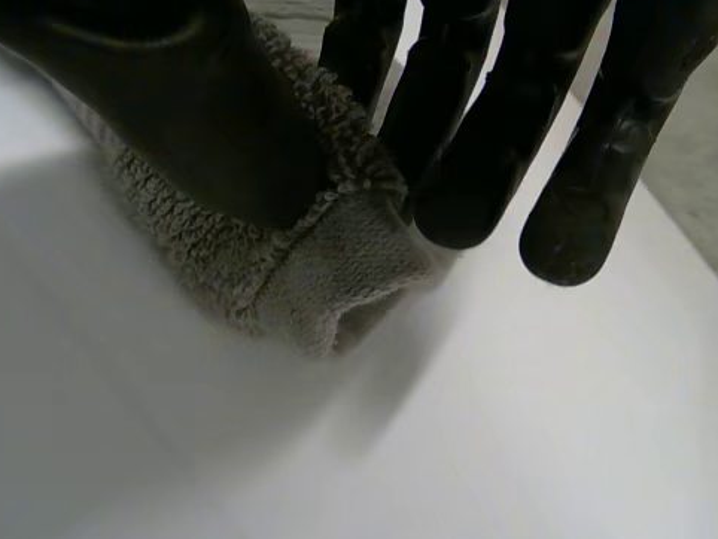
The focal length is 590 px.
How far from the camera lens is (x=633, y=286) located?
37.7 centimetres

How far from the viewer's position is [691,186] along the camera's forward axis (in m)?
0.541

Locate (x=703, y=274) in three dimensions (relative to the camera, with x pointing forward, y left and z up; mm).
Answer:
(524, -316, -5)

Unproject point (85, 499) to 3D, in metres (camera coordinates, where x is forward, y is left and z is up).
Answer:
(0.120, 0.055, -0.047)

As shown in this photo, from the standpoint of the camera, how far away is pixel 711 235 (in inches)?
21.55

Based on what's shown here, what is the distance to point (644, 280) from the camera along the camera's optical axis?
399 mm

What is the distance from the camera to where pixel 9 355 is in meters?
0.121

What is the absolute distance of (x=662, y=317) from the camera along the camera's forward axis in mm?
383

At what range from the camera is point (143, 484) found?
12.7 cm

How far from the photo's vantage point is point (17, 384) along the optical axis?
0.395 ft

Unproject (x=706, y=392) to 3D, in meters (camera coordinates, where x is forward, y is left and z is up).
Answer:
(0.368, -0.225, -0.080)

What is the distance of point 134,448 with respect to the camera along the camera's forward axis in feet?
0.418
